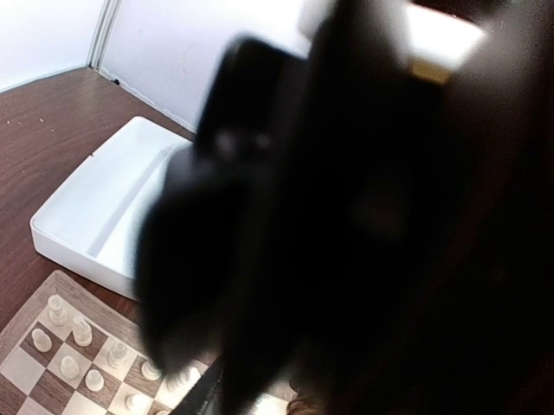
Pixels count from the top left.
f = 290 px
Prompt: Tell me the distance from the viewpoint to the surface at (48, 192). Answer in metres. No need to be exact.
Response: 0.28

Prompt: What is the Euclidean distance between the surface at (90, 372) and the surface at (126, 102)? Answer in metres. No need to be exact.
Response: 0.50

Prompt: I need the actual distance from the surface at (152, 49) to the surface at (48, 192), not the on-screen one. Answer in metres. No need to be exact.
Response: 0.41

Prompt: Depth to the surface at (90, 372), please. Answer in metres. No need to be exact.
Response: 0.18

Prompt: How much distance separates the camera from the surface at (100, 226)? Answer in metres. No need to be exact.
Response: 0.30

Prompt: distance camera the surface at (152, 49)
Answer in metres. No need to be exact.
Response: 0.53

